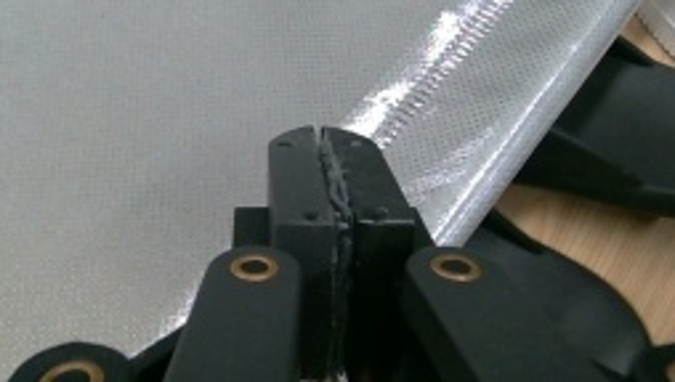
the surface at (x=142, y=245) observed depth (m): 0.157
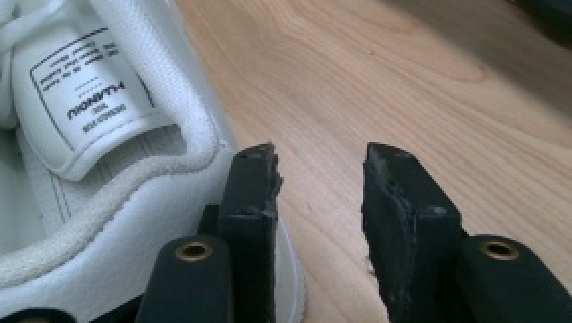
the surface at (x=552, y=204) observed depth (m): 0.157
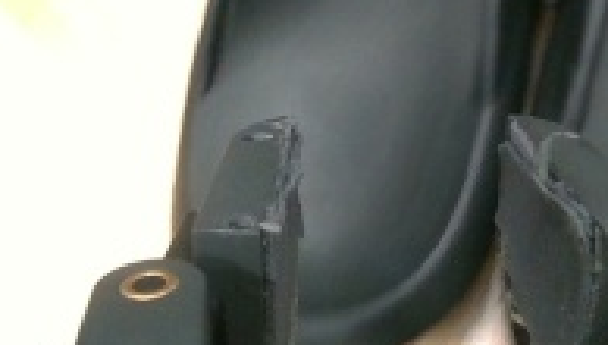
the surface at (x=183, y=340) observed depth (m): 0.064
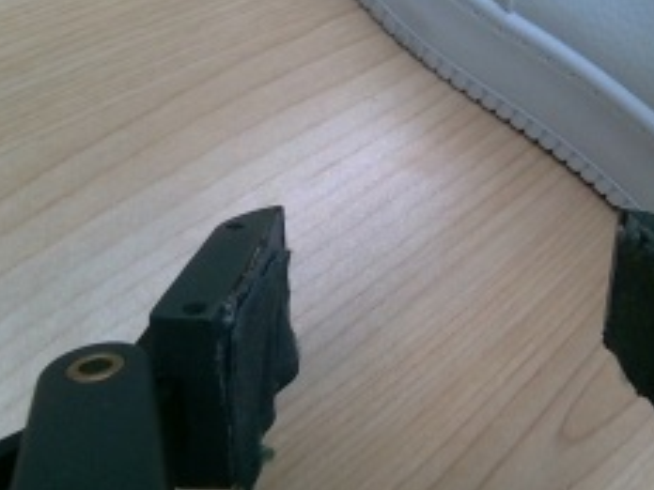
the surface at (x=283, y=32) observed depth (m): 0.173
